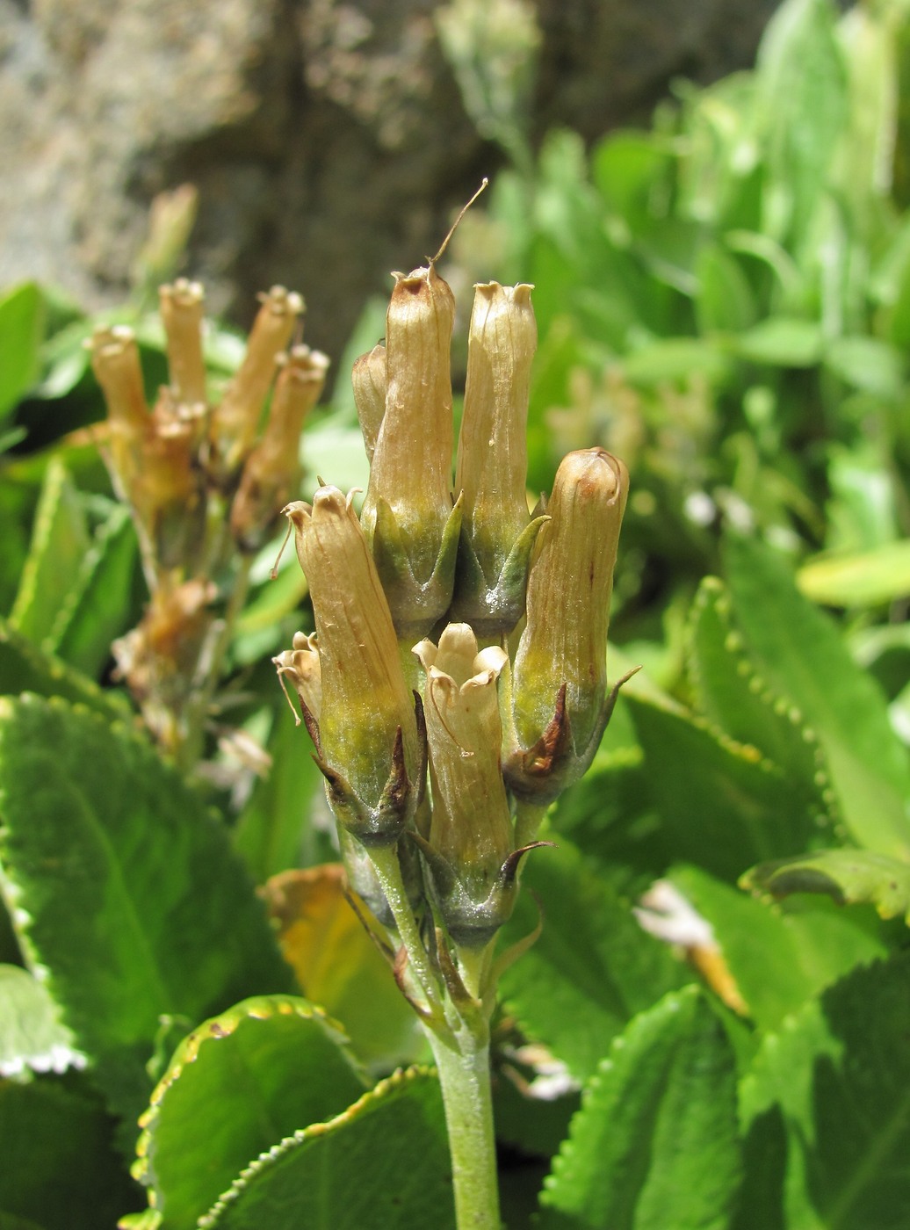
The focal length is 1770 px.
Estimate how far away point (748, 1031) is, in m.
0.105
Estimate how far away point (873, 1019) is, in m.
0.092
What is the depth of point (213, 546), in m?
0.108
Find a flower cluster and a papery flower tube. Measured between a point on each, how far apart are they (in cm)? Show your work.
Flower cluster: pixel (451, 617), depth ≈ 7.6 cm
Papery flower tube: pixel (417, 455), depth ≈ 7.3 cm
Difference in the image plane ≈ 0.7 cm
Depth difference = 7.6 - 7.3 = 0.3 cm
Straight-line distance = √(difference in the image plane² + depth difference²) = √(0.7² + 0.3²) = 0.8 cm
